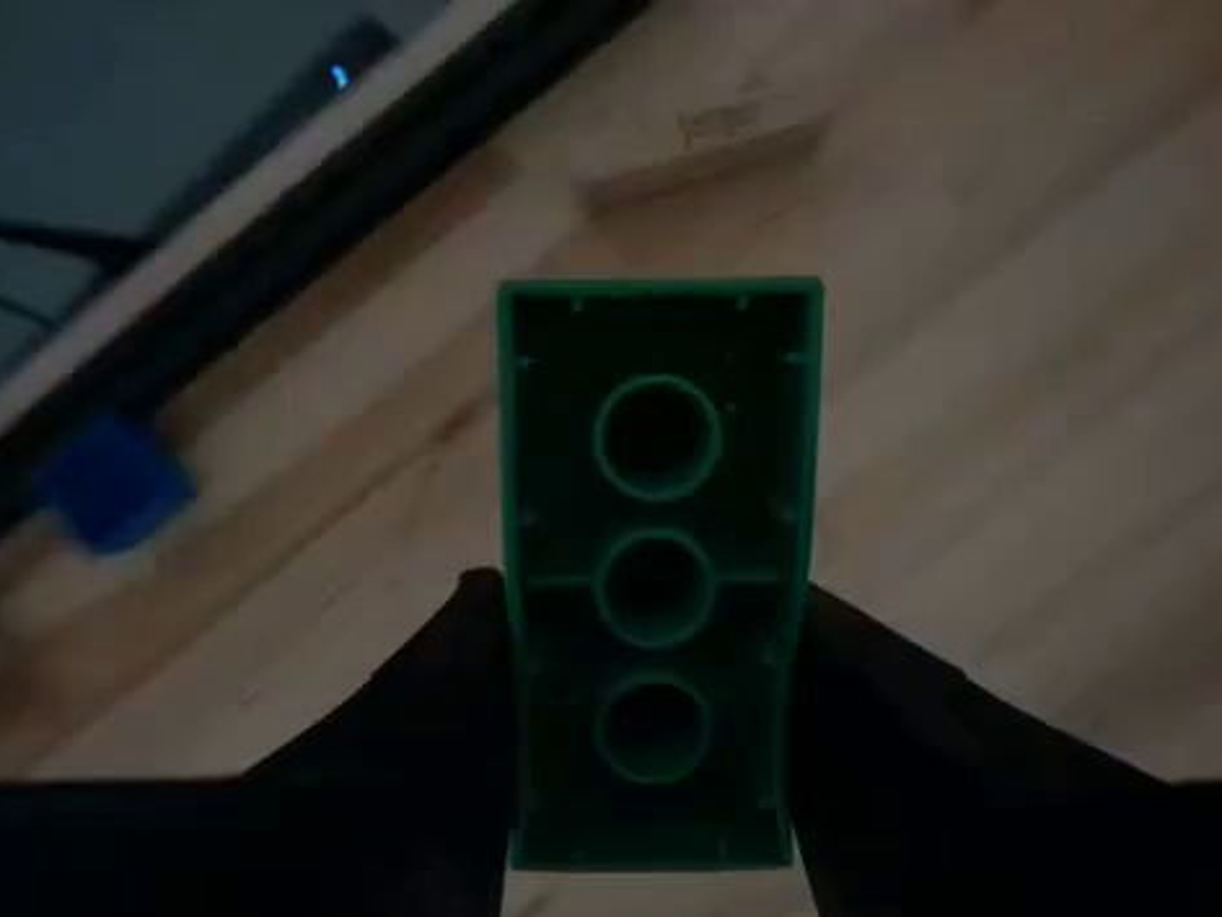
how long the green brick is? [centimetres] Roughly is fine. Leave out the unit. 6
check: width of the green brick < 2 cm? No.
